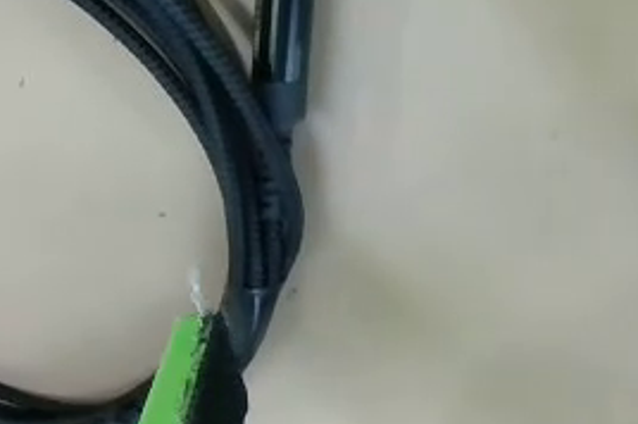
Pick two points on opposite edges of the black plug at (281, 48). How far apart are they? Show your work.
Physical span ≈ 1.1 cm
Endpoints: (254, 47), (311, 51)
Span in pixels = √((311 - 254)² + (51 - 47)²) = 57 px
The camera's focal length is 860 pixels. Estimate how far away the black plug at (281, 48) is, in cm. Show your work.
Depth = focal length · physical span / span in pixels = 860 · 1.1 / 57 = 16.6 cm
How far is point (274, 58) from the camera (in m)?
0.17
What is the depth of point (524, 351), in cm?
21.3
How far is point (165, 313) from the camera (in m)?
0.22
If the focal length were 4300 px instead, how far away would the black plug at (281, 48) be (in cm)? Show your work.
Depth = focal length · physical span / span in pixels = 4300 · 1.1 / 57 = 83.0 cm
